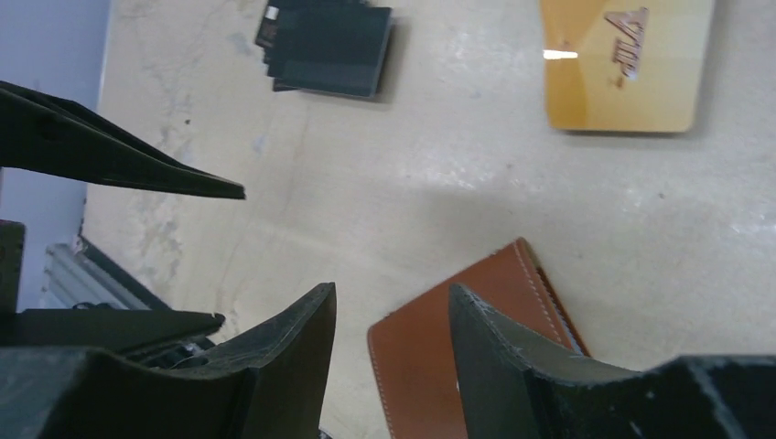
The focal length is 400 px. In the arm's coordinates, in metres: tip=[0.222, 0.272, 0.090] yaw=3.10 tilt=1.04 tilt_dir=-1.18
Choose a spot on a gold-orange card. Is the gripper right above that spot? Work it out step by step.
Gold-orange card: at (623, 45)
Where the gripper would land: (478, 283)
Gap right in the picture ≈ 0.076 m
Gap up in the picture ≈ 0.103 m
Picture right, in the arm's axes = (cos(yaw), sin(yaw)) = (cos(3.10), sin(3.10)) = (-0.999, 0.042)
Picture up, in the arm's axes = (-sin(yaw), cos(yaw)) = (-0.042, -0.999)
Move = gap right × picture right + gap up × picture up = 0.076 × (-0.999, 0.042) + 0.103 × (-0.042, -0.999) = (-0.080, -0.100) m
New position = tip + move = (0.222, 0.272) + (-0.080, -0.100) = (0.142, 0.172) m
Length of the move = √((-0.080)² + (-0.100)²) = 0.128 m
Lined up (within 0.02 m)? 0.128 ≥ 0.02, so no
